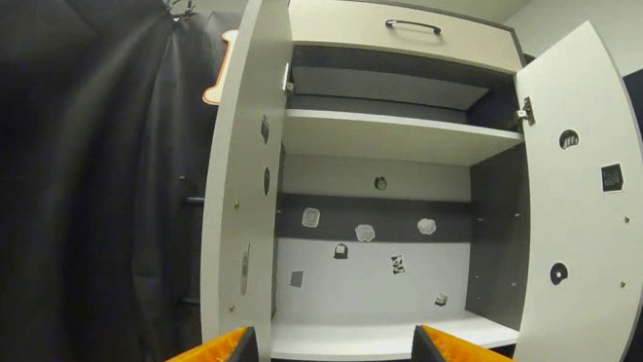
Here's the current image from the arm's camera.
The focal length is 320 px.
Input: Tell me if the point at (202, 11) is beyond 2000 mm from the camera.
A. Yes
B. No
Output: B. No
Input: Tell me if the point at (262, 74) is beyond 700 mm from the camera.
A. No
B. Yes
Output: A. No
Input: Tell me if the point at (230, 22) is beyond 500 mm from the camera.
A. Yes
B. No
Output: A. Yes
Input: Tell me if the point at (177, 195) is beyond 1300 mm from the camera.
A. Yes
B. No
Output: B. No
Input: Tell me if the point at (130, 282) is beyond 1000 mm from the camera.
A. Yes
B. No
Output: B. No
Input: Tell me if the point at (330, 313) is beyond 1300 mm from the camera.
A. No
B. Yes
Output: A. No
